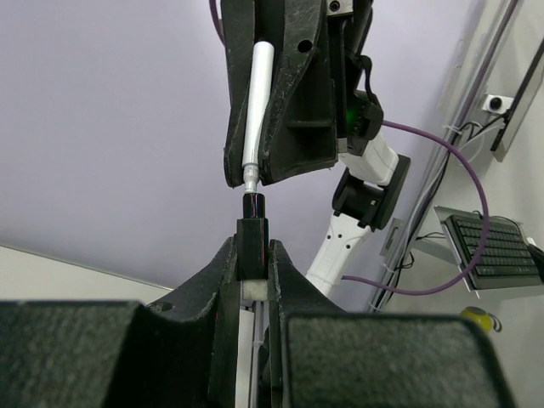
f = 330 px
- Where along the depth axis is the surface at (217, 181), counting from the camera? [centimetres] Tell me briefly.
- Looking through the camera, the surface at (217, 181) is about 78.7 cm away.
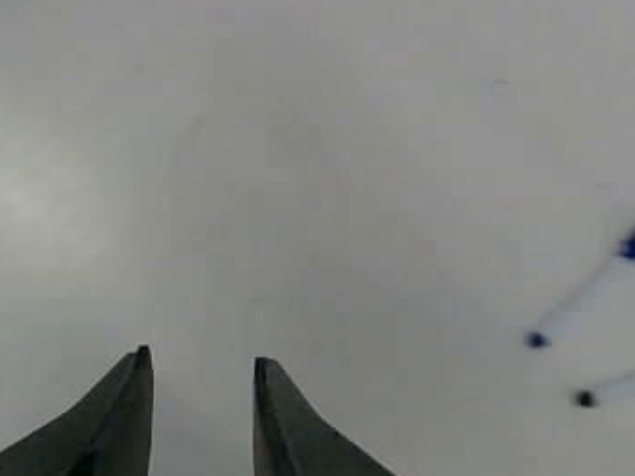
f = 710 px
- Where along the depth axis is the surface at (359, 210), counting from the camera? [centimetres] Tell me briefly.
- Looking through the camera, the surface at (359, 210) is about 35.6 cm away.
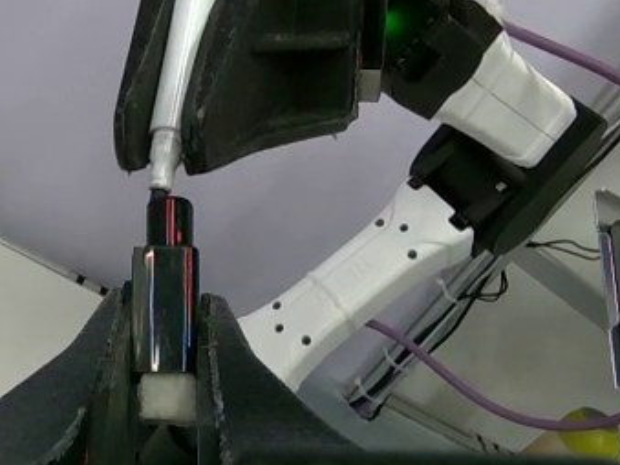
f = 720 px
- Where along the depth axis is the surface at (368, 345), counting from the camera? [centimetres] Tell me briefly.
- Looking through the camera, the surface at (368, 345) is about 89.3 cm away.
